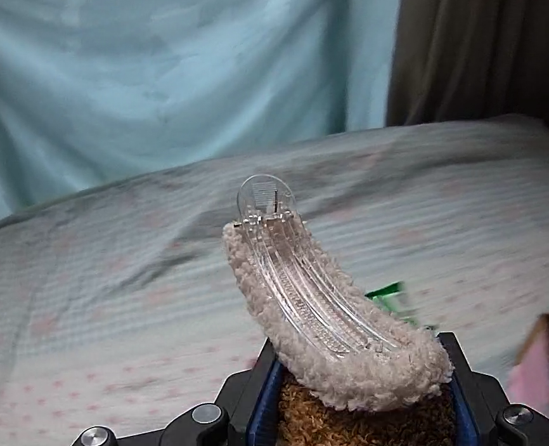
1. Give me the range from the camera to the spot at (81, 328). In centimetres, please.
The depth is 53.7 cm.
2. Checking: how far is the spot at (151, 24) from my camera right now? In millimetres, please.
It's roughly 799 mm from the lens.
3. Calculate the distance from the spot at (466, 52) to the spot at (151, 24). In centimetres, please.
approx 72.1 cm
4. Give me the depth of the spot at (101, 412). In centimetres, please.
The camera is 43.4 cm from the spot at (101, 412).
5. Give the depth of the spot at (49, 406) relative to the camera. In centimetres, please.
44.1 cm.
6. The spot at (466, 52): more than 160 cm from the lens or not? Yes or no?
no
